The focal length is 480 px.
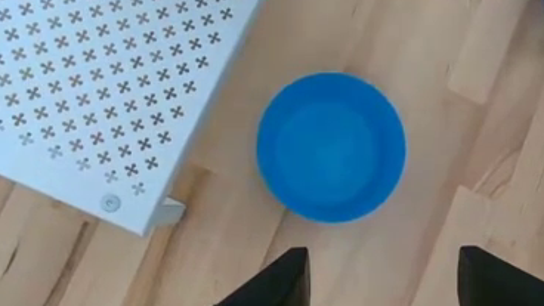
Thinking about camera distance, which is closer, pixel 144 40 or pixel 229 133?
pixel 144 40

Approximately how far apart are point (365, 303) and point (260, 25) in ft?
0.862

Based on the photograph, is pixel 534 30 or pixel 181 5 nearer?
pixel 181 5

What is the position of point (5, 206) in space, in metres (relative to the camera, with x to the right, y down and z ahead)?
(-0.209, 0.043, 0.410)

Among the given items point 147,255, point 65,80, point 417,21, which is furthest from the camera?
point 417,21

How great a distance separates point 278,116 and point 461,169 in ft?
0.584

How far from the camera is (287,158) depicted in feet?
1.372

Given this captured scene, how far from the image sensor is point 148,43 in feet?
0.957

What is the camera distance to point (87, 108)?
0.285 metres

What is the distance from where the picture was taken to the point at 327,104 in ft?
1.389

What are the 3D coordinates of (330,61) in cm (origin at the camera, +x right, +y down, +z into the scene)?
(5.4, -8.2, 43.4)

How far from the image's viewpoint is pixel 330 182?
16.45 inches

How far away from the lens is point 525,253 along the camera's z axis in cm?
42.1

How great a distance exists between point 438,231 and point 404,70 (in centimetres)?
15.2

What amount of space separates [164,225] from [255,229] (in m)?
0.074

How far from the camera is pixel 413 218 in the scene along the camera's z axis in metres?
0.421

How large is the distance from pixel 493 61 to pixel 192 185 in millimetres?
302

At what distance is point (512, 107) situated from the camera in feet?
1.431

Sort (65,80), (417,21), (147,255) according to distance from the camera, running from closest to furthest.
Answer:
1. (65,80)
2. (147,255)
3. (417,21)

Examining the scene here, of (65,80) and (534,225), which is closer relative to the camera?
(65,80)

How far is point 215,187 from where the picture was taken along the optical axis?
1.372ft

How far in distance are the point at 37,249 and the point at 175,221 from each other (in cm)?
11.0

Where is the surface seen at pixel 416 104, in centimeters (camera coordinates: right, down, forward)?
(13.4, -4.5, 43.3)
